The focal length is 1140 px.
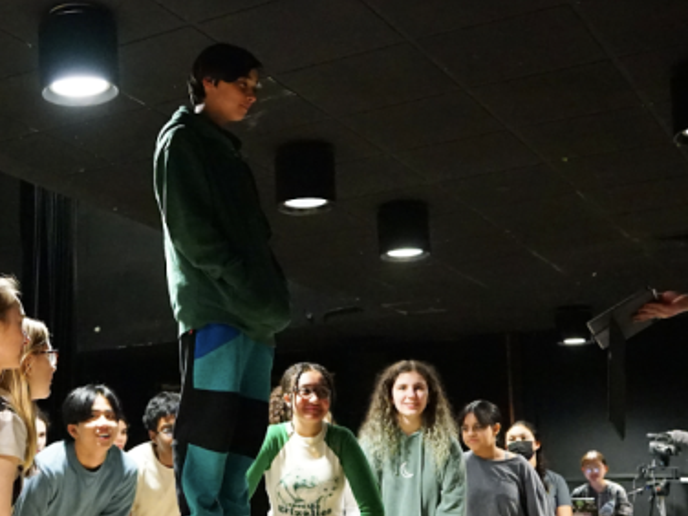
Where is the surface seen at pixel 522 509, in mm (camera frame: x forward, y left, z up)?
(6152, -926, -1329)

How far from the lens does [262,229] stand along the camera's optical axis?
307 cm

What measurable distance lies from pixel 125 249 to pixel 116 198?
3.41m

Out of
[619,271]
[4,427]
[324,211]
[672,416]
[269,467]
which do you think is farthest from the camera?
[672,416]

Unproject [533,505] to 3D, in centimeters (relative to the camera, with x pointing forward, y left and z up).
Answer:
(619, -99, -132)

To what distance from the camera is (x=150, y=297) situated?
998 centimetres

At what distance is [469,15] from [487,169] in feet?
6.69

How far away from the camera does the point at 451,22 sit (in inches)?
184

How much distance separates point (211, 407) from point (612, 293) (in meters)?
7.62

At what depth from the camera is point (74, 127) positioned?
5.58 meters

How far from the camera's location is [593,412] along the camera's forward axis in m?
12.3

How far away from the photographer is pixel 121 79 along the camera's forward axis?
16.6 ft

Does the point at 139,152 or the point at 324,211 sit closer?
the point at 139,152

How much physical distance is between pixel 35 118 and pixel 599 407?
810 centimetres

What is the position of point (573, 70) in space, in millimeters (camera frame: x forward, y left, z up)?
(5197, -970, 802)

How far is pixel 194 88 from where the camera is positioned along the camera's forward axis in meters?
3.12

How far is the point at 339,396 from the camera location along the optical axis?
13.0 metres

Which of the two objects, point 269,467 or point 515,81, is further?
point 515,81

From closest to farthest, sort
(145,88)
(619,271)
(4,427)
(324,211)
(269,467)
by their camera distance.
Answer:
1. (4,427)
2. (269,467)
3. (145,88)
4. (324,211)
5. (619,271)

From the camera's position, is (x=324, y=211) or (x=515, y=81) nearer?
(x=515, y=81)

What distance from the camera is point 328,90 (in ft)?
17.4

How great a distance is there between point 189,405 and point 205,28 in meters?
2.05

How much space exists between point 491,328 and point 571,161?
575cm
